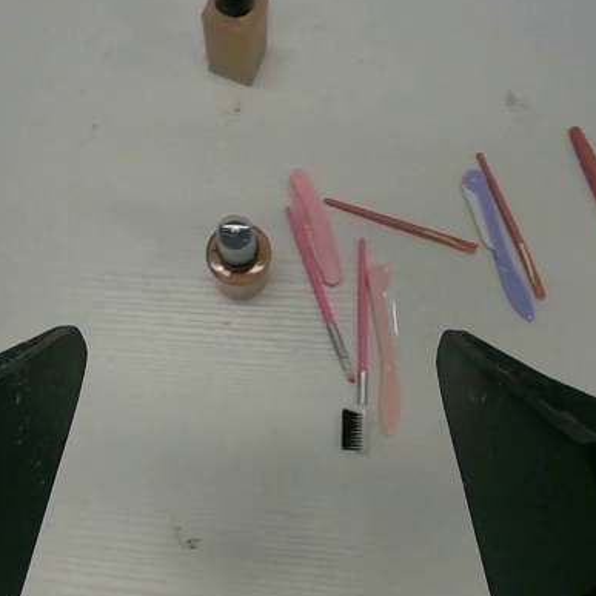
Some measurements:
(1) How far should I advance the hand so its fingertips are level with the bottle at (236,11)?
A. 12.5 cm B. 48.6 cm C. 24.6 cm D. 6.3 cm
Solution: C
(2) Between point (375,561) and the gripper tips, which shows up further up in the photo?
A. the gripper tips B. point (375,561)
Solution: A
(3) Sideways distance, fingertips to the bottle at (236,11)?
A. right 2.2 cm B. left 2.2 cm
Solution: B
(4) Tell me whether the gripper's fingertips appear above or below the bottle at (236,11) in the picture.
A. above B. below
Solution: B
